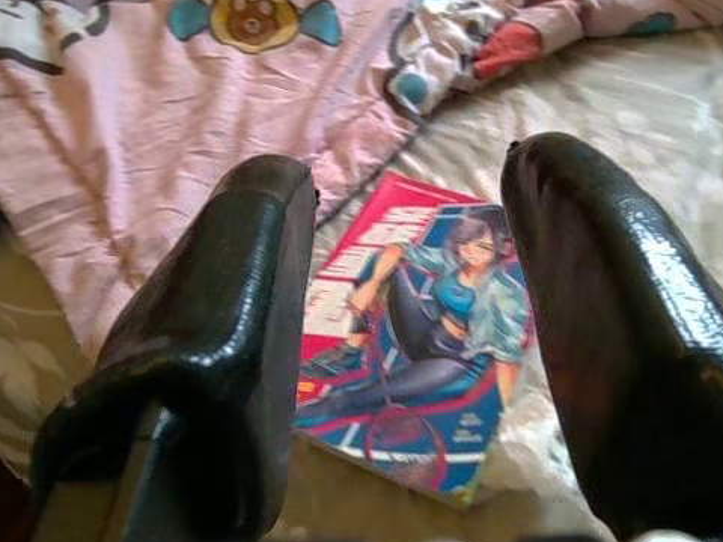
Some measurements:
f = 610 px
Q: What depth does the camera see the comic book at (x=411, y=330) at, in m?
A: Approximately 0.381 metres.
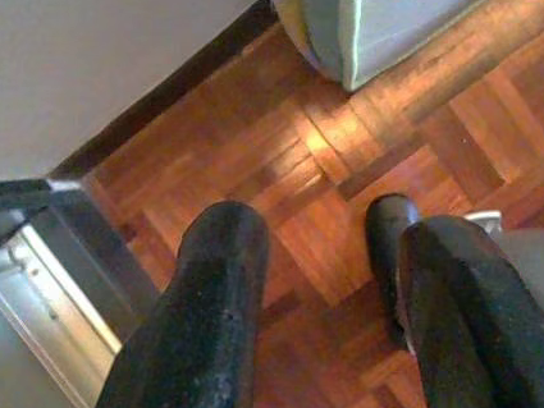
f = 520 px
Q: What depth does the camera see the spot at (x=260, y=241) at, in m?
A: Approximately 0.095 metres.
